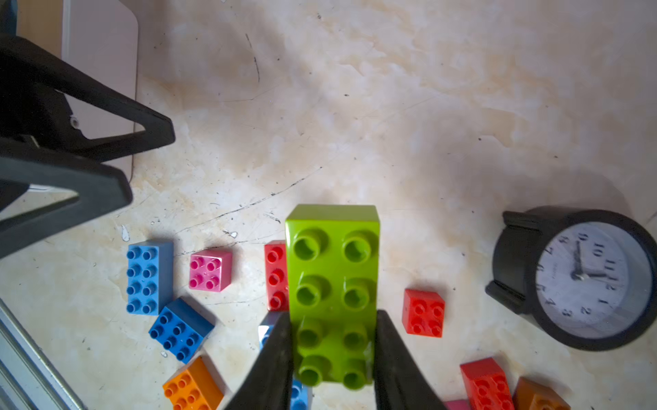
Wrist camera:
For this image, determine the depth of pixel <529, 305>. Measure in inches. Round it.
7 inches
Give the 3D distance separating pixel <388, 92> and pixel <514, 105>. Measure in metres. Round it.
0.12 metres
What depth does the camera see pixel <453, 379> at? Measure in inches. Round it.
9 inches
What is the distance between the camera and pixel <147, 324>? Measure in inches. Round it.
10 inches
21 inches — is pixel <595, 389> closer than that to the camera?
yep
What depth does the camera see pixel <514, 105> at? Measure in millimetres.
218 millimetres
